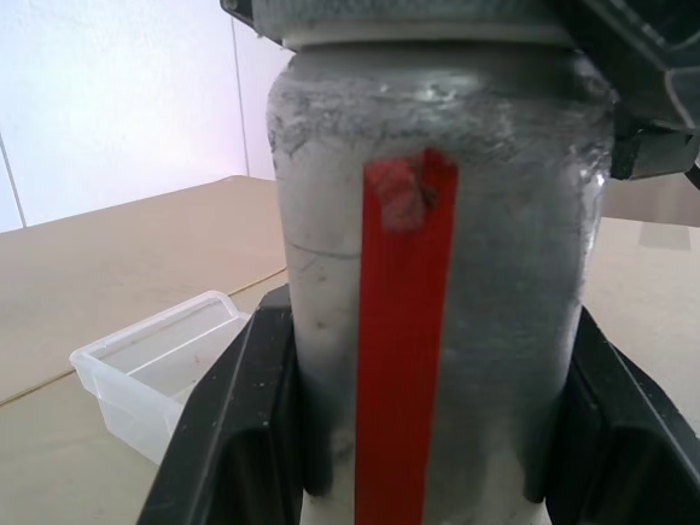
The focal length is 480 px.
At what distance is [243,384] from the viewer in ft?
0.21

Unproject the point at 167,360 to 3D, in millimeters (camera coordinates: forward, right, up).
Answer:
(277, -105, -56)

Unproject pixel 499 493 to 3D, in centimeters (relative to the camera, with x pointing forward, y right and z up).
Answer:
(6.6, 2.1, -3.3)

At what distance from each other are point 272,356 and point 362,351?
0.01 meters

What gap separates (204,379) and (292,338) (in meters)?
0.01

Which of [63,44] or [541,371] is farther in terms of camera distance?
[63,44]

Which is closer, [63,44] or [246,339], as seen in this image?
[246,339]

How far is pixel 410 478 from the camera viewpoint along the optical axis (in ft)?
0.21

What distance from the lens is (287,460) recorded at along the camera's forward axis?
6.2 cm

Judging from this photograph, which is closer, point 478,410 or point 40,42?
point 478,410

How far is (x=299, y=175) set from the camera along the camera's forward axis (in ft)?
0.20

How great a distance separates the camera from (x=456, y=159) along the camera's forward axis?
0.05 m

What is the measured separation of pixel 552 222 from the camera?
0.180ft

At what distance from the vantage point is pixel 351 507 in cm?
6.9

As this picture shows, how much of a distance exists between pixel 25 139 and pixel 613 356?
30.56 inches

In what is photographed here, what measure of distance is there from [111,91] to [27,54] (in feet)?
0.39

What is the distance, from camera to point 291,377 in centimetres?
6.6

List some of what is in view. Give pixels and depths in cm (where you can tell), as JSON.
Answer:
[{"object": "translucent box", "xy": [157, 365], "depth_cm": 27.2}, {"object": "jar", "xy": [433, 239]}]
